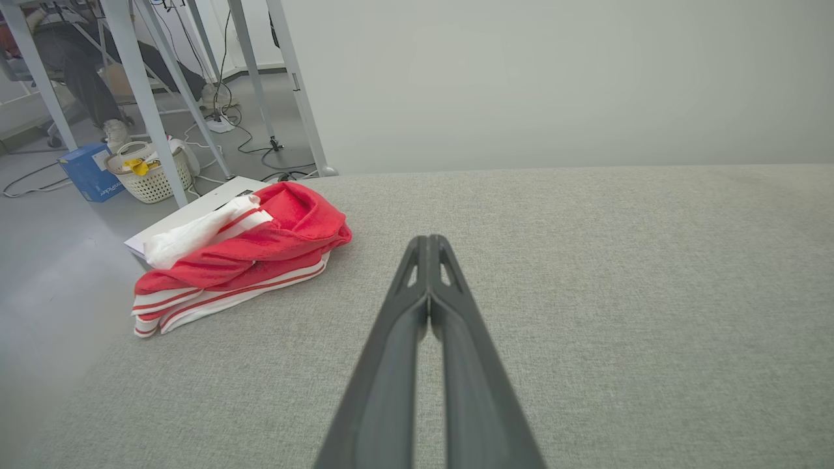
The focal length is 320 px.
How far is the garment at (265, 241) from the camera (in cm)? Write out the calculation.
True span: about 17.0 cm
Edges: (135, 290), (340, 213)
Span in pixels = sqrt((340 - 135)^2 + (290 - 213)^2) = 219 px
Distance = focal length * true span / span in pixels = 320 * 17.0 / 219 = 24.8 cm
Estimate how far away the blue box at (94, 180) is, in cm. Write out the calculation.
True span: about 19.4 cm
Edges: (80, 148), (104, 200)
Span in pixels = sqrt((104 - 80)^2 + (200 - 148)^2) = 57 px
Distance = focal length * true span / span in pixels = 320 * 19.4 / 57 = 108.9 cm
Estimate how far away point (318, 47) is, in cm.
55.6
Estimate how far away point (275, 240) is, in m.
0.24
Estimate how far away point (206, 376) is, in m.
0.23
